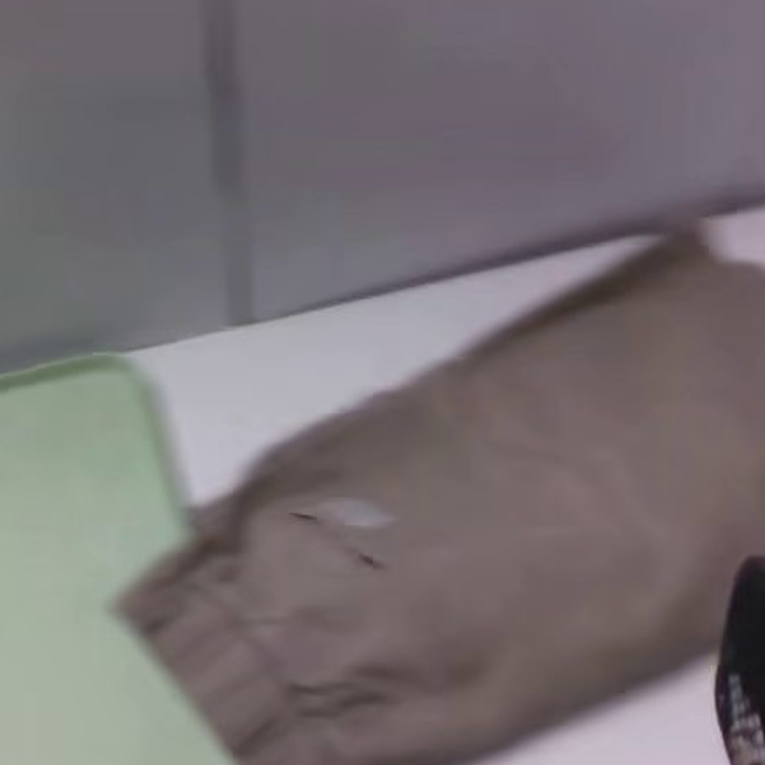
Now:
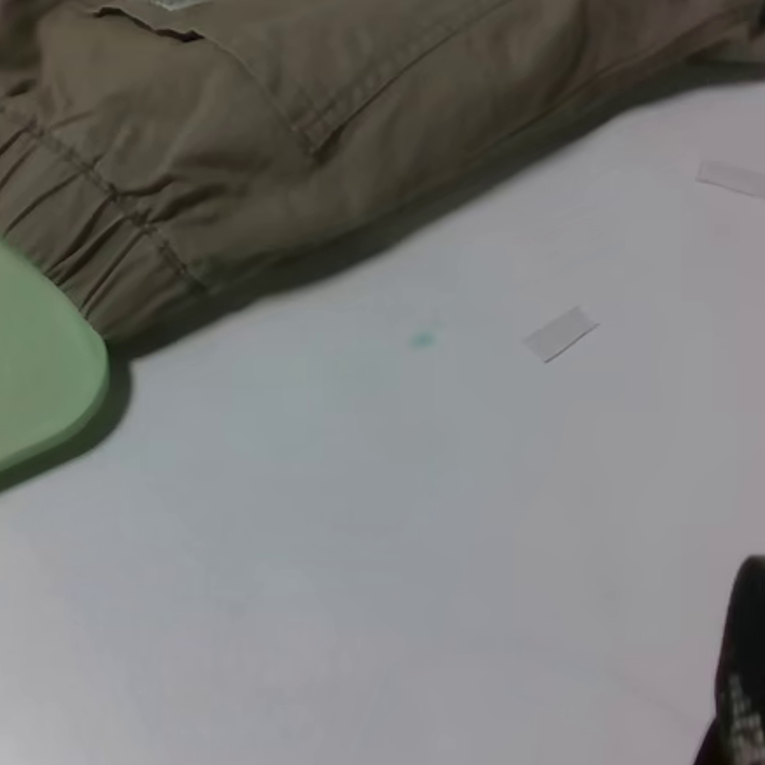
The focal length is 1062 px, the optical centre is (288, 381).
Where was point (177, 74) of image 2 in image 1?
[356, 593]
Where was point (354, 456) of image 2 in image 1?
out of view
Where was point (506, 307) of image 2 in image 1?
out of view
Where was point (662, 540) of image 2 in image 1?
out of view
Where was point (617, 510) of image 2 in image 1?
out of view
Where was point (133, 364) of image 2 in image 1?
out of view
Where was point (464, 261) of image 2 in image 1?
out of view
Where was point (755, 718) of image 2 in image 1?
on the gripper
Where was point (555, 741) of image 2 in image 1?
out of view
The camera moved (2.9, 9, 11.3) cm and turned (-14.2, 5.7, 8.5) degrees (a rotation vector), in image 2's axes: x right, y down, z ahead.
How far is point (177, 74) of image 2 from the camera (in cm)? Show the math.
In image 1: (356, 593)
Lens distortion: small
Without the rotation = (356, 593) rotated by (14.2, -5.7, -8.5) degrees = (260, 323)
Shift in y = 323 - 74 = 249 px
Pixels from centre = 323 - 381 = -58 px
Depth = (focal length · move down - pixels from centre · move ahead) / shift = (1062 · 9 - (-58) · 11.3) / 249 = (9558 - (-655.4)) / 249 = 10213.4 / 249 = 41.0 cm
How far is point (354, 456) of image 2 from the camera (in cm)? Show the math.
In image 1: out of view, so can't triangulate
Depth by eye ≈ 38.7 cm
